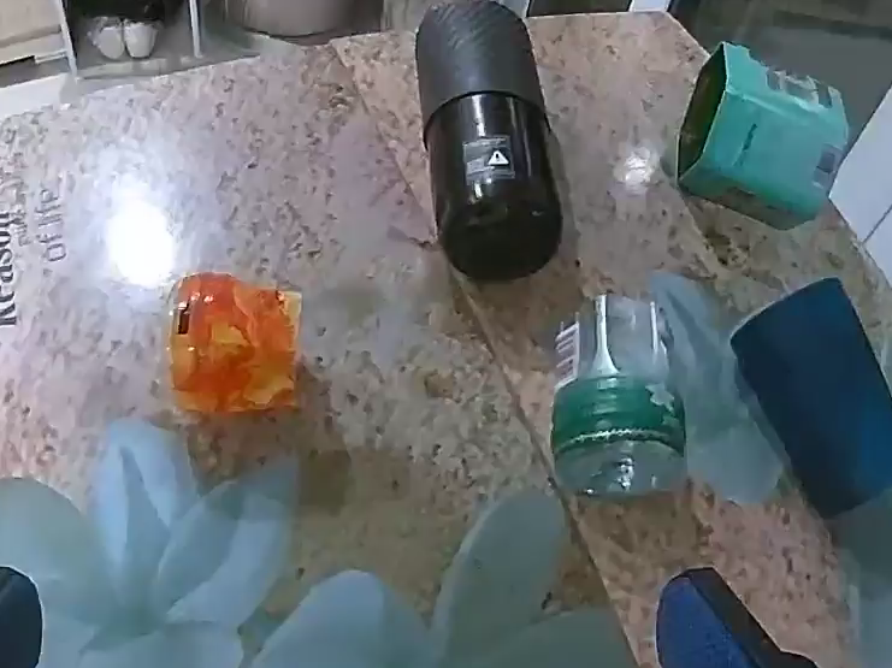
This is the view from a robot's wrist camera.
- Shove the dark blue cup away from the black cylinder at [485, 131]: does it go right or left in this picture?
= right
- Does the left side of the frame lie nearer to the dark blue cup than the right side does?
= no
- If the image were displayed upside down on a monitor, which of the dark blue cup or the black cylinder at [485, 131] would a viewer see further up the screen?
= the dark blue cup
